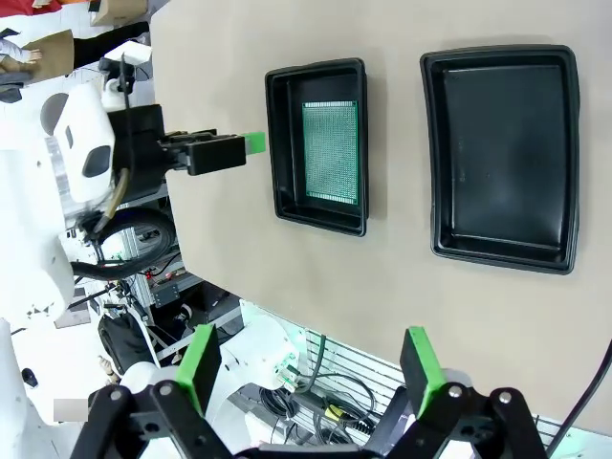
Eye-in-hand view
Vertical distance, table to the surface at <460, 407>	24.7 cm.
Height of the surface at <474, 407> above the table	24.0 cm.
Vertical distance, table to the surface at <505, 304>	0.0 cm.
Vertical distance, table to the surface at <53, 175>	29.4 cm.
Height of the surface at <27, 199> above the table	32.0 cm.
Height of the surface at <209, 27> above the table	0.0 cm.
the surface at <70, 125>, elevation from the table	27.4 cm.
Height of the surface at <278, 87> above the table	1.7 cm.
